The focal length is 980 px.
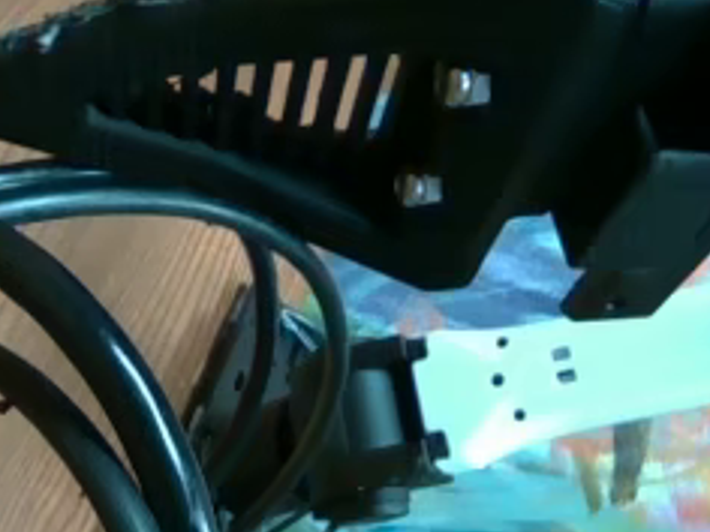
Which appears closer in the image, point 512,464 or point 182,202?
point 182,202

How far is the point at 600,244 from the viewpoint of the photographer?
0.142 metres

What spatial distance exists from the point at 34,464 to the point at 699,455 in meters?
1.007

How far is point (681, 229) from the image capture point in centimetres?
14.1

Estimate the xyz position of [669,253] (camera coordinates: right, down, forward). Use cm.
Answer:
(4.4, -0.2, 14.5)

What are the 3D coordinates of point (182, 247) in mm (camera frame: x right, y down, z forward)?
(-114, -12, 635)

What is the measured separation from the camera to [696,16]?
0.119 m

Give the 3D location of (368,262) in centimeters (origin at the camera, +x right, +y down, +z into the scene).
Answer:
(0.2, 0.0, 15.3)

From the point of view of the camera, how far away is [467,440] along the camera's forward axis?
44.9cm

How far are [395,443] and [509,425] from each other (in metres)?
0.051

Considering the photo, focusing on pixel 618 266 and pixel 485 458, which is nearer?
pixel 618 266

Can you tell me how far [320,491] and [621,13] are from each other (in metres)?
0.374

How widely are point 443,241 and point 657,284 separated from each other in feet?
0.106

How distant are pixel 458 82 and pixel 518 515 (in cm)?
137.9

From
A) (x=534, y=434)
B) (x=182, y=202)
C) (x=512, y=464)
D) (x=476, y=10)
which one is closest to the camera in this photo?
(x=476, y=10)

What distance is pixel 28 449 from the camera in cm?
48.0

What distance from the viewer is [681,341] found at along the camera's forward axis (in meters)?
0.445

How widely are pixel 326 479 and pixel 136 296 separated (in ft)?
0.630

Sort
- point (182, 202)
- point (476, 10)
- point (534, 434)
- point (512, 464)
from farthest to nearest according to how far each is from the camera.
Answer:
point (512, 464)
point (534, 434)
point (182, 202)
point (476, 10)

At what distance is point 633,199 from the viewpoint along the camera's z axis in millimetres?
134

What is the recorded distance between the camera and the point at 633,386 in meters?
0.444

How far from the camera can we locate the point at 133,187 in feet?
0.419
